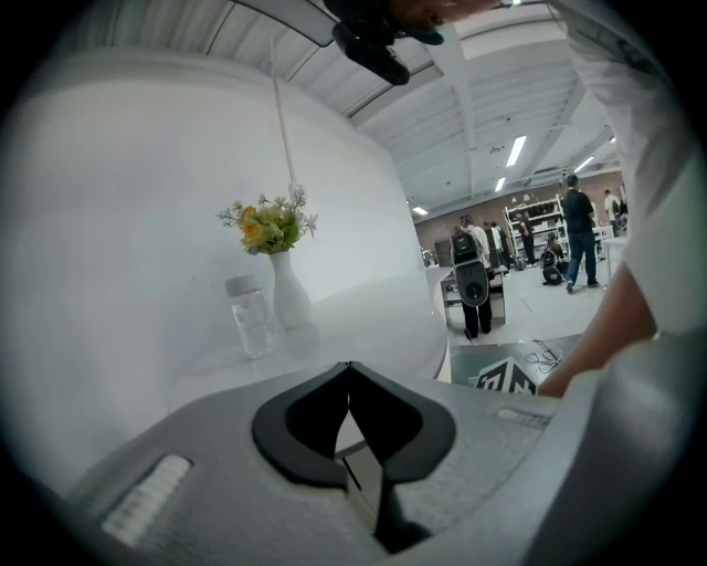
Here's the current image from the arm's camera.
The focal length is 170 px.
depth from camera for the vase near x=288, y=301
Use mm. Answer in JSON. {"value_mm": 421}
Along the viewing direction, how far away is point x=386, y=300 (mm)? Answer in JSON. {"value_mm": 501}
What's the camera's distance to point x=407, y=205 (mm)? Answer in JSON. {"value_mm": 2424}
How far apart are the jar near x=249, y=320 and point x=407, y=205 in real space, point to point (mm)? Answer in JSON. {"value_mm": 2711}
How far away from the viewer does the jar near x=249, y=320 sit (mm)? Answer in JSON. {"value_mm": 263}
